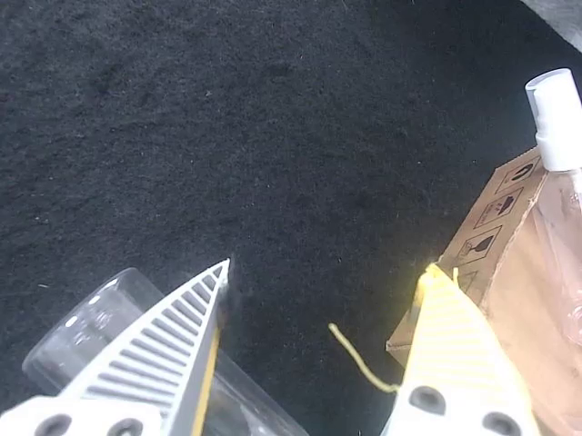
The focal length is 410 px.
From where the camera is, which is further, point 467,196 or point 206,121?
point 467,196

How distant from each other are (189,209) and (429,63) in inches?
7.67

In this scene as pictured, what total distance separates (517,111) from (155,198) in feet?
0.834

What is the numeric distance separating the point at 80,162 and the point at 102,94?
3.5cm

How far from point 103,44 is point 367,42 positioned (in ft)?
0.512

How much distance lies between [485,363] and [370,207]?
132mm

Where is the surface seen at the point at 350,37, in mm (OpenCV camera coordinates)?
(43, -108, 257)

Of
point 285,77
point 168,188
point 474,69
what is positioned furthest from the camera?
point 474,69

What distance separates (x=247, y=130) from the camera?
0.204 metres

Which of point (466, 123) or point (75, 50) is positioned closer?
point (75, 50)

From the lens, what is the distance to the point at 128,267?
160mm

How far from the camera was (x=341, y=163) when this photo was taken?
0.216m

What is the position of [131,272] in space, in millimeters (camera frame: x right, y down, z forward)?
(-56, 22, 155)

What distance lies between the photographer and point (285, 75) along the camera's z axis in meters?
0.226

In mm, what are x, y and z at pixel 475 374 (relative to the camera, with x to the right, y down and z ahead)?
(38, 32, 81)

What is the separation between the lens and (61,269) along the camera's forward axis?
0.152 m

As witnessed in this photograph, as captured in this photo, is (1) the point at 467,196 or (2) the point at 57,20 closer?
(2) the point at 57,20

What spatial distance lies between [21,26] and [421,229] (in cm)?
21.3

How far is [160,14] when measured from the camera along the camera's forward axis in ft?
0.696

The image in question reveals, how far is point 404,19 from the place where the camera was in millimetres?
284

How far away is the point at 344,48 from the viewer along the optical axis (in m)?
0.251

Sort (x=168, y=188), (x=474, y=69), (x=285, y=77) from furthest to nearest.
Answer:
(x=474, y=69) > (x=285, y=77) > (x=168, y=188)

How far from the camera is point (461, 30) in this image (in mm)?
303
